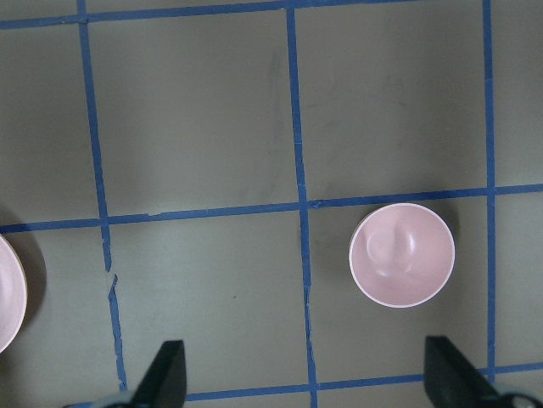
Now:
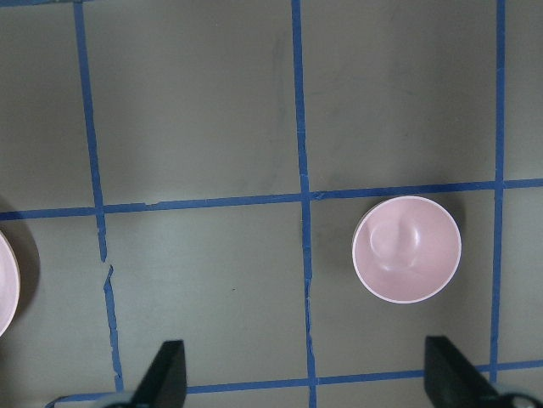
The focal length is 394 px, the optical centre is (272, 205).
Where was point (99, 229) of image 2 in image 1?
[104, 240]
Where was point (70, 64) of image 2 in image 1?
[76, 81]
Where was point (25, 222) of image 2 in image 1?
[32, 234]
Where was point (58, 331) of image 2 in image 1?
[64, 340]
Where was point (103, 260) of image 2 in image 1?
[107, 270]
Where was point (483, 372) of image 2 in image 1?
[482, 374]
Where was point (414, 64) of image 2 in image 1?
[405, 76]
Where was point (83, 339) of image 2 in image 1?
[88, 348]
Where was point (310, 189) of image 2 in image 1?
[308, 198]
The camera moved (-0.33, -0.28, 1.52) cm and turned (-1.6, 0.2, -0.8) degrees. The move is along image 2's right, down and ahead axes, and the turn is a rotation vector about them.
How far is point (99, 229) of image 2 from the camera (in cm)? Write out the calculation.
In image 1: (104, 240)
Lens distortion: small
Corrected for the turn = (104, 240) rotated by (1.6, -0.2, 0.8) degrees = (102, 227)
Disparity in x = 102 - 99 = 3 px, too small to triangulate
Estimated depth ~ 46.5 cm
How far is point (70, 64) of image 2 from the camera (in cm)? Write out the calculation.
In image 1: (76, 81)
Lens distortion: small
Corrected for the turn = (76, 81) rotated by (1.6, -0.2, 0.8) degrees = (74, 66)
Disparity in x = 74 - 70 = 4 px, too small to triangulate
Estimated depth ~ 44.0 cm
